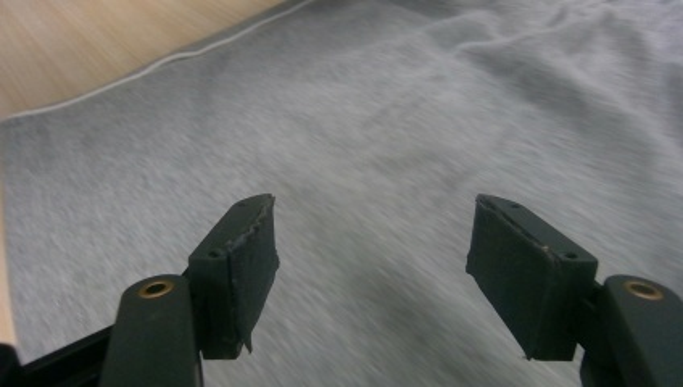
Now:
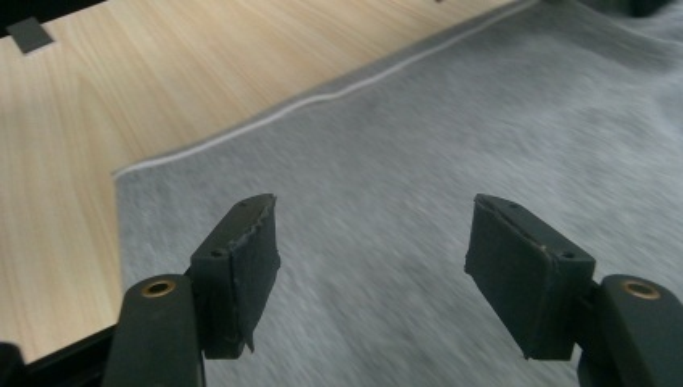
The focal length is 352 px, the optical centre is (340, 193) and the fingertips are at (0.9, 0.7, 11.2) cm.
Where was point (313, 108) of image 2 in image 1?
[178, 64]
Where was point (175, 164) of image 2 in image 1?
[54, 112]
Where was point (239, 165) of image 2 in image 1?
[110, 108]
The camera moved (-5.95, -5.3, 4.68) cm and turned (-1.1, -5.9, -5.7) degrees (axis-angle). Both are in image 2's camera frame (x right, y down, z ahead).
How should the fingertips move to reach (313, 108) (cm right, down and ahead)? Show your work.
In image 1: (178, 64)
Lens distortion: small
Without the rotation = (178, 64) rotated by (1.1, 5.9, 5.7) degrees = (232, 48)
Shift in x = 232 - 313 = -81 px
Pixels from centre = 232 - 340 = -108 px
Depth = (focal length * move right - pixels from centre * move ahead) / shift = (352 * (-5.95) - (-108) * 4.68) / (-81) = (-2094.4 - (-505.44)) / (-81) = -1588.96 / (-81) = 19.6 cm
Right of the camera = (x - centre x) * depth / focal length = (313 - 340) * 19.6 / 352 = -1.5 cm
Down from the camera = (y - centre y) * depth / focal length = (108 - 193) * 19.6 / 352 = -4.7 cm
Offset = (right, down, depth) - fingertips = (-1.5, -4.7, 19.6) - (0.9, 0.7, 11.2) = (-2.4, -5.4, 8.4) cm
Between the fingers? no
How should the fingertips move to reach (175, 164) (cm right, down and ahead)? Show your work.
In image 1: (54, 112)
Lens distortion: small
Without the rotation = (54, 112) rotated by (1.1, 5.9, 5.7) degrees = (117, 86)
Shift in y = 86 - 164 = -78 px
Pixels from centre = 86 - 193 = -107 px
Depth = (focal length * move down - pixels from centre * move ahead) / shift = (352 * (-5.3) - (-107) * 4.68) / (-78) = (-1865.6 - (-500.76)) / (-78) = -1364.84 / (-78) = 17.5 cm
Right of the camera: about -8.4 cm
Down from the camera: about -1.5 cm
Offset = (right, down, depth) - fingertips = (-8.4, -1.5, 17.5) - (0.9, 0.7, 11.2) = (-9.3, -2.2, 6.3) cm
Between the fingers? no
